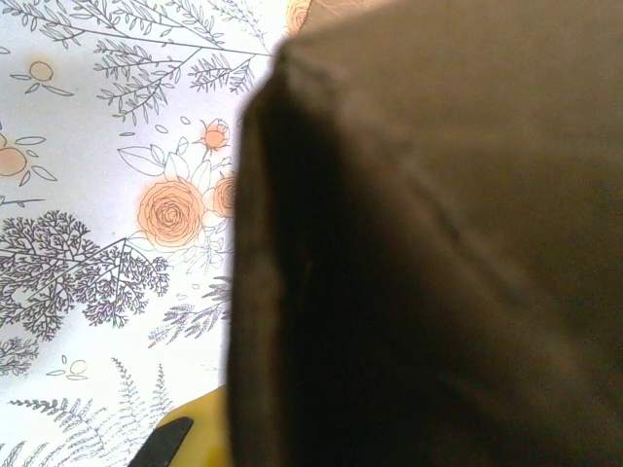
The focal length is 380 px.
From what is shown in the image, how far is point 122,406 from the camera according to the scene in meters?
0.206

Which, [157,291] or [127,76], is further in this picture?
[157,291]

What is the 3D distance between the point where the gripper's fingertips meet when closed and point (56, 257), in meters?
0.150

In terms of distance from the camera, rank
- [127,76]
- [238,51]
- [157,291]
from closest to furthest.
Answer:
[127,76] < [157,291] < [238,51]

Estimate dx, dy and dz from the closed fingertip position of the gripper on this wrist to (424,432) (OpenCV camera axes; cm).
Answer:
(1.6, -0.2, -3.3)

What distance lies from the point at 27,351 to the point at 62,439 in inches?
1.98

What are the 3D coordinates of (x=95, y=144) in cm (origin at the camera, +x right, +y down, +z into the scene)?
(-10.7, -4.4, 18.4)

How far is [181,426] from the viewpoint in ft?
0.201

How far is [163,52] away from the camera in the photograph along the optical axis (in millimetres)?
204

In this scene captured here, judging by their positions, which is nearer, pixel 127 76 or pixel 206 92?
pixel 127 76

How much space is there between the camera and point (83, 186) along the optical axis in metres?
0.182

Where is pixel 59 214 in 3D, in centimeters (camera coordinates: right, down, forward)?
(-12.0, -0.9, 17.6)

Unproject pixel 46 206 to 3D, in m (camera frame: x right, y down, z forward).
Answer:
(-0.123, -0.013, 0.172)

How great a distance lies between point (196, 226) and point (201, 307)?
5.2 cm

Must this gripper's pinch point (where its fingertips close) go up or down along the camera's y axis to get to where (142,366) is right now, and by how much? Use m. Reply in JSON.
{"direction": "down", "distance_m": 0.040}

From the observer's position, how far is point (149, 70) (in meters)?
0.200

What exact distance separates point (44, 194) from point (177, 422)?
0.156 m

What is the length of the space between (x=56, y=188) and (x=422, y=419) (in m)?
0.184

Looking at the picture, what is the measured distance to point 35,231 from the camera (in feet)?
0.557

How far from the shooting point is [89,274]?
7.39 inches

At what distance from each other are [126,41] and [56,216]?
3.69 inches

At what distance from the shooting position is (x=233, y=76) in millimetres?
237

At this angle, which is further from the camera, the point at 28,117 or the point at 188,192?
the point at 188,192

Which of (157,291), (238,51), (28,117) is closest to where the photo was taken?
(28,117)

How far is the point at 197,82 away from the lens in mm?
220

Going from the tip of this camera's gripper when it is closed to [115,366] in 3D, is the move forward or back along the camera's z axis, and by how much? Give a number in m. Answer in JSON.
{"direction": "forward", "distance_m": 0.108}
